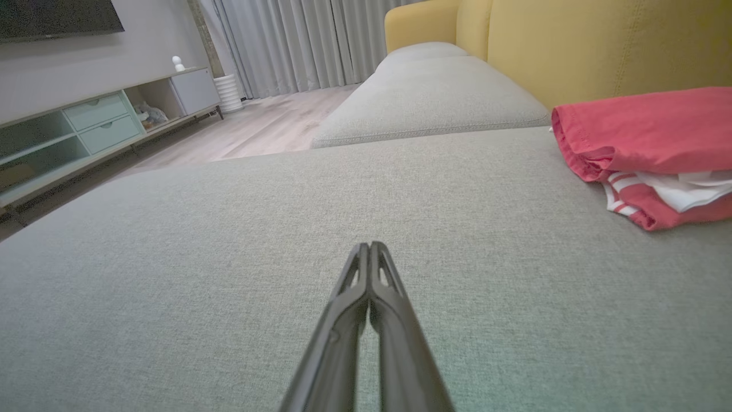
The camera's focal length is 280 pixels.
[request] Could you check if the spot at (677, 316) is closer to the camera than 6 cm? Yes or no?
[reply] No
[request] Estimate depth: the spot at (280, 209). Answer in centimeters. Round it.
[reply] I'd estimate 28 cm.
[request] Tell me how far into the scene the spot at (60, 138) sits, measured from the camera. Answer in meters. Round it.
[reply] Estimated at 1.54 m.
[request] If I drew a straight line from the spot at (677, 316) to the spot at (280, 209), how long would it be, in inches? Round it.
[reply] That's roughly 12 in.
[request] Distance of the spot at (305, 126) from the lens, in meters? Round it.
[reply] 2.11 m.
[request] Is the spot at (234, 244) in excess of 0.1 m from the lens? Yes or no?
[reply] Yes
